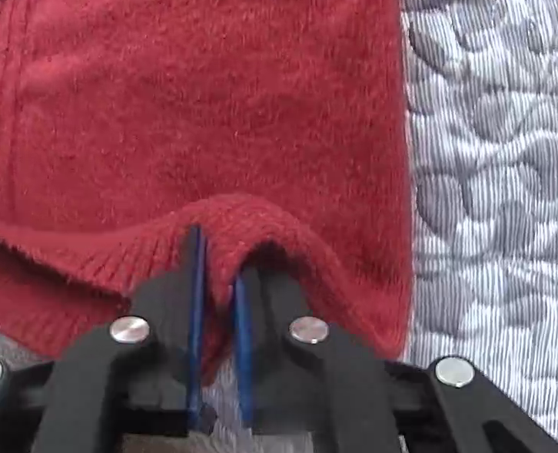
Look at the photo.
Where along the depth axis is pixel (146, 196), counting from the camera in centimeters? A rough figure will do.
Answer:
23
Where along the depth axis is pixel (434, 142), counting from the camera in centimeters? A rough figure will do.
Answer:
18
Where along the depth axis is pixel (333, 390), counting from the camera in centimeters? A rough figure will do.
Answer:
7
Where along the depth axis is pixel (178, 18), counting from the camera in centimeters? A rough figure will do.
Answer:
21
Where along the depth axis is pixel (437, 351), counting from the camera in centimeters? A rough figure will do.
Answer:
18
